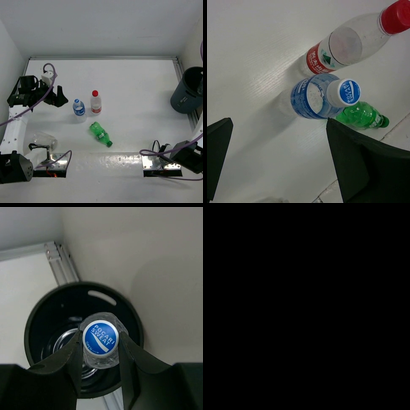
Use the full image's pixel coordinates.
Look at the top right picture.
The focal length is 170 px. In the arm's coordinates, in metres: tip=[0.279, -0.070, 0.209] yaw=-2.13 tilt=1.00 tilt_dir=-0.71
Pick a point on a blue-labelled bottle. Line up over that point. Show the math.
Blue-labelled bottle: at (315, 98)
Where the gripper would land: (259, 121)
Error right in the picture ~ 0.054 m
Error up in the picture ~ 0.028 m
Picture right, in the arm's axes = (cos(yaw), sin(yaw)) = (cos(-2.13), sin(-2.13)) = (-0.531, -0.848)
Picture up, in the arm's axes = (-sin(yaw), cos(yaw)) = (0.848, -0.531)
Move = error right * picture right + error up * picture up = 0.054 * (-0.531, -0.848) + 0.028 * (0.848, -0.531) = (-0.005, -0.061) m
New position = tip + move = (0.279, -0.070) + (-0.005, -0.061) = (0.274, -0.131) m
Distance to move = sqrt((-0.005)**2 + (-0.061)**2) = 0.061 m
Lined up before the move (within 0.02 m)? 0.061 >= 0.02, so no
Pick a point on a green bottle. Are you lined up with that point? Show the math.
Green bottle: at (360, 115)
Where the gripper would land: (259, 121)
Error right in the picture ~ 0.204 m
Error up in the picture ~ 0.010 m
Picture right, in the arm's axes = (cos(yaw), sin(yaw)) = (cos(-2.13), sin(-2.13)) = (-0.531, -0.848)
Picture up, in the arm's axes = (-sin(yaw), cos(yaw)) = (0.848, -0.531)
Move = error right * picture right + error up * picture up = 0.204 * (-0.531, -0.848) + 0.010 * (0.848, -0.531) = (-0.100, -0.178) m
New position = tip + move = (0.279, -0.070) + (-0.100, -0.178) = (0.179, -0.248) m
Distance to move = sqrt((-0.100)**2 + (-0.178)**2) = 0.204 m
Lined up (within 0.02 m)? 0.204 >= 0.02, so no
